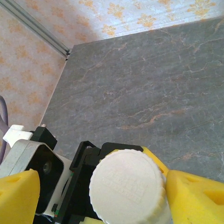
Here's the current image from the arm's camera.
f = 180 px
Left of the end effector or right of it, where's the cap at 127,186?
Going by the photo, right.

Tell me the distance from the viewpoint to the cap at 127,186.
Maybe 8.9 centimetres.

